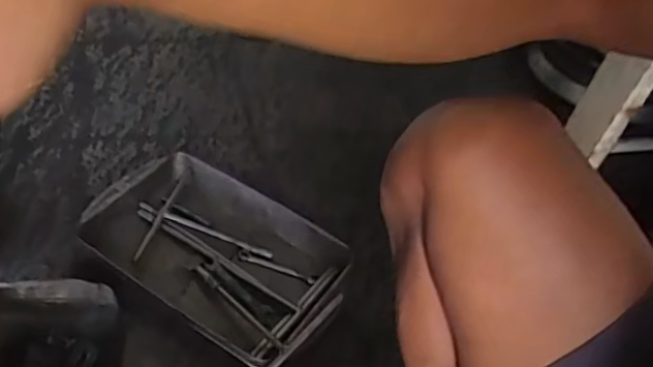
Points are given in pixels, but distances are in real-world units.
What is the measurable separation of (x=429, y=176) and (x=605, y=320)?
0.140m

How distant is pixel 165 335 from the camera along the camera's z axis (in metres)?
0.725

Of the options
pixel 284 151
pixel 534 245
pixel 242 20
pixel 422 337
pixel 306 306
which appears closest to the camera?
pixel 242 20

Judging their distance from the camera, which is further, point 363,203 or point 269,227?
point 363,203

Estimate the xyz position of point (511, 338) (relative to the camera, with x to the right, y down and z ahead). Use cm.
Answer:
(11.7, 10.1, 41.0)

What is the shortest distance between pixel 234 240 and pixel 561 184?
540mm

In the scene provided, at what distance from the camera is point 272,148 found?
99.9 centimetres

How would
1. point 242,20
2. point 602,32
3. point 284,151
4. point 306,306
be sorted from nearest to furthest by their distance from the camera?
1. point 242,20
2. point 602,32
3. point 306,306
4. point 284,151

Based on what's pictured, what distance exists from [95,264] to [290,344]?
278 mm

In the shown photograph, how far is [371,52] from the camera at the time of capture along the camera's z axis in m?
0.272

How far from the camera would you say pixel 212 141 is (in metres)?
1.048

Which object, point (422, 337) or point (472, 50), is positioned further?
point (422, 337)

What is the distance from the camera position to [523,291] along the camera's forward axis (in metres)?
0.403

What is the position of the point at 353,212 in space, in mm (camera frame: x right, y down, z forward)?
(41, 49, 1025)

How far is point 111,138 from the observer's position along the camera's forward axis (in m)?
0.998

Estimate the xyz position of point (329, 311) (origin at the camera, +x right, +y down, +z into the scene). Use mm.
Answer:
(2, 150, 710)

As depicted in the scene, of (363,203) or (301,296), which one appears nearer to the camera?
(301,296)

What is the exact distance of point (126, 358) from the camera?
0.699 meters

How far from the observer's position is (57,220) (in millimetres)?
854

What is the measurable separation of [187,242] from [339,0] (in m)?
0.661

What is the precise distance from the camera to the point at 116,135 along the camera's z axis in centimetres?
101.0

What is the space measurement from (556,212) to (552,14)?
14.0 cm
